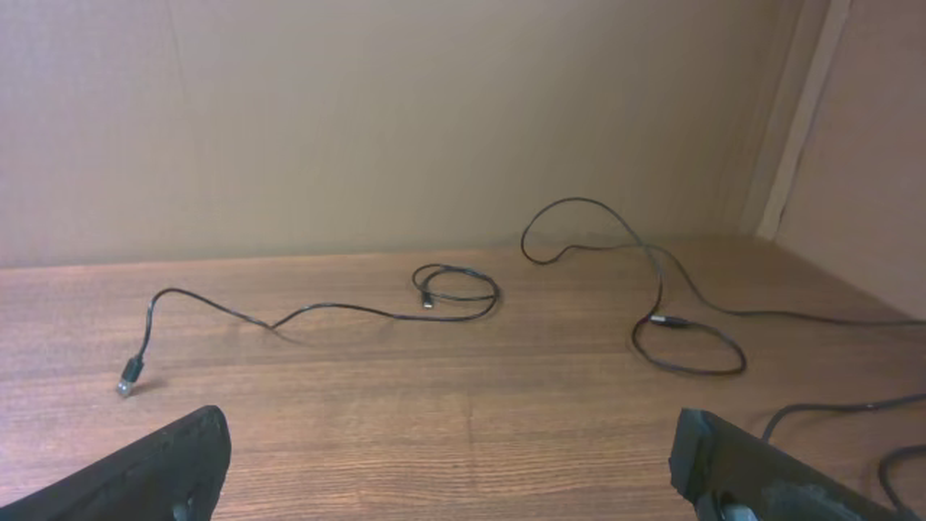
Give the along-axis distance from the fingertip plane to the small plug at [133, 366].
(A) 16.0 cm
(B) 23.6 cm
(B)
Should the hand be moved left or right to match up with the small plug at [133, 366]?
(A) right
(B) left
(B)
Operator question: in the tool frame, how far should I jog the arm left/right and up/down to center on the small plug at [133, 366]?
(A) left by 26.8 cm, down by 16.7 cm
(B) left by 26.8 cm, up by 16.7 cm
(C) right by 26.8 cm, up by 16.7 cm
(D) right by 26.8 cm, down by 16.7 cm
(A)
